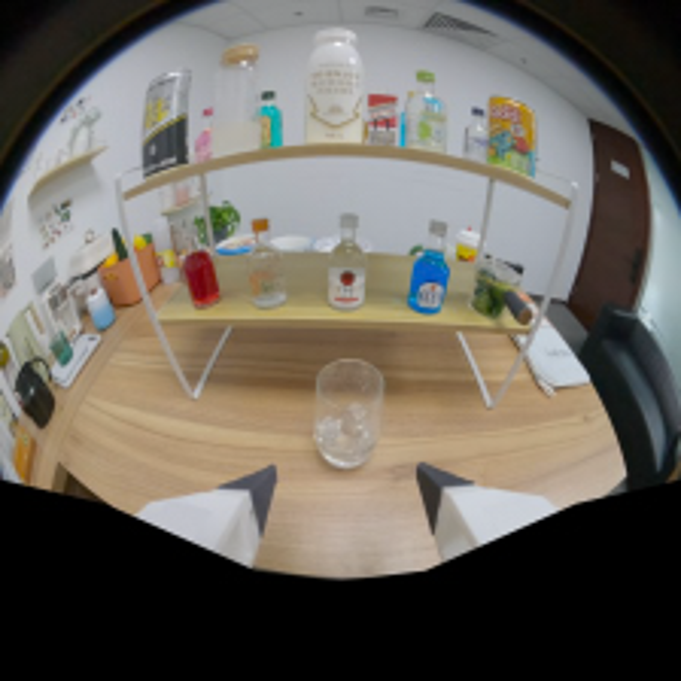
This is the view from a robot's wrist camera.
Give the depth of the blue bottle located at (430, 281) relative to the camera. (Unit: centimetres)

Approx. 25.4 centimetres

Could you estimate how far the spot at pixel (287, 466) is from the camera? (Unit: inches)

Approx. 11.9 inches

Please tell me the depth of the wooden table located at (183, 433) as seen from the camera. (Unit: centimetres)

Approx. 32.5 centimetres

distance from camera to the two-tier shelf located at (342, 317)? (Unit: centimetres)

Approx. 27.2 centimetres

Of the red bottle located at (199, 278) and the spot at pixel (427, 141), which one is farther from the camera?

The red bottle located at (199, 278)

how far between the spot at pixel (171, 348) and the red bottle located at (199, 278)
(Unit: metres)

Approx. 0.292 metres

